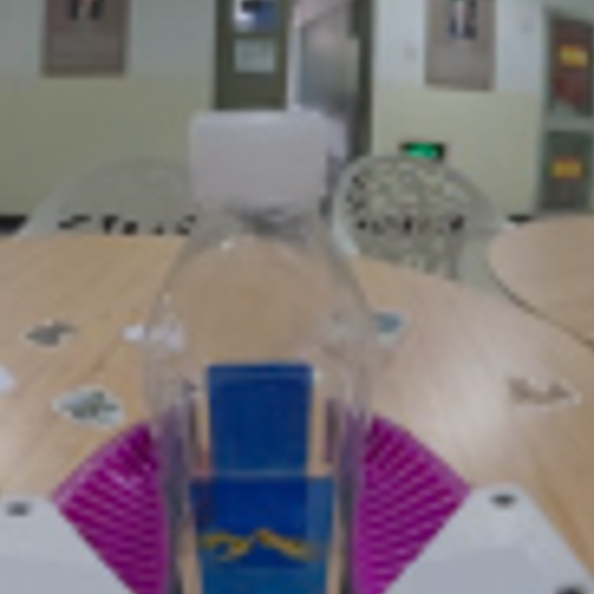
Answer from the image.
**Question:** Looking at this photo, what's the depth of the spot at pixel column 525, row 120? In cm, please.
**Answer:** 419.5 cm.

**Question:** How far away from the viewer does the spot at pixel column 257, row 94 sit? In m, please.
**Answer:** 3.728 m.

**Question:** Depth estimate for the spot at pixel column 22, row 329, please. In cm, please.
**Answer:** 49.2 cm.

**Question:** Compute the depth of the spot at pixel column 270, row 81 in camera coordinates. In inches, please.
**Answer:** 146.1 in.

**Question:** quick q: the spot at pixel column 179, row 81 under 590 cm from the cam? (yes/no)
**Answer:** Yes.

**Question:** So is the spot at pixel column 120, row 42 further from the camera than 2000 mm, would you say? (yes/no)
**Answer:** Yes.

